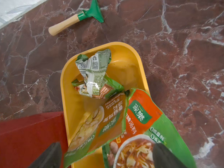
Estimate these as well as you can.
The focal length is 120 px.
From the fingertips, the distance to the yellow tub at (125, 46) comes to sixteen centimetres.
